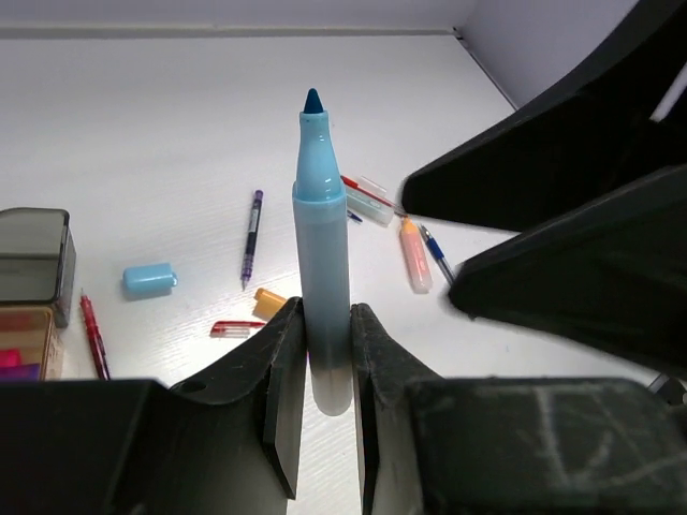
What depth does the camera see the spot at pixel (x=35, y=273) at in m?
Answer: 0.354 m
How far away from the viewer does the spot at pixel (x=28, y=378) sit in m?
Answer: 0.293 m
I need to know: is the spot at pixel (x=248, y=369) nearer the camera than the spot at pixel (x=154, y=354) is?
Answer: yes
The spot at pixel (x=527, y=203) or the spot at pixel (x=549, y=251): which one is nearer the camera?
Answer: the spot at pixel (x=549, y=251)
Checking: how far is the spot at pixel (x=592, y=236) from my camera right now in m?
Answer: 0.091 m
